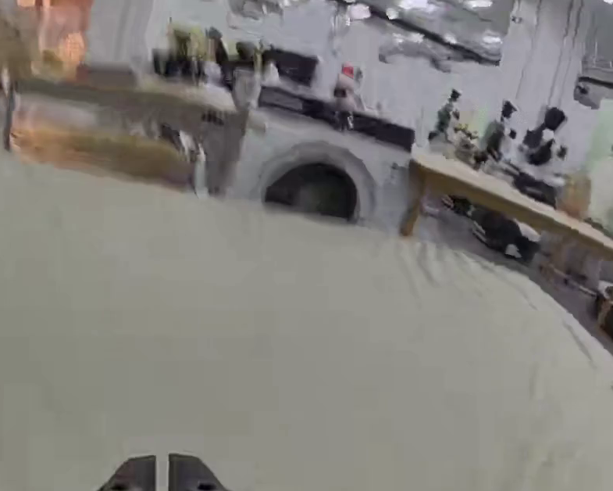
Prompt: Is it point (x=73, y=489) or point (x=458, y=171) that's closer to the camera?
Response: point (x=73, y=489)

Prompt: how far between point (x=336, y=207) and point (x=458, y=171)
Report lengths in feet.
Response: 1.9

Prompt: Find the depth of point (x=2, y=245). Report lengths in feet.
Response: 1.6

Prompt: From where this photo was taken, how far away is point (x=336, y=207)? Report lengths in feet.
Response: 5.3

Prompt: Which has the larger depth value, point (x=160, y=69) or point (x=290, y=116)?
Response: point (x=160, y=69)

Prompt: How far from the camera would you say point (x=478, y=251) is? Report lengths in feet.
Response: 13.9

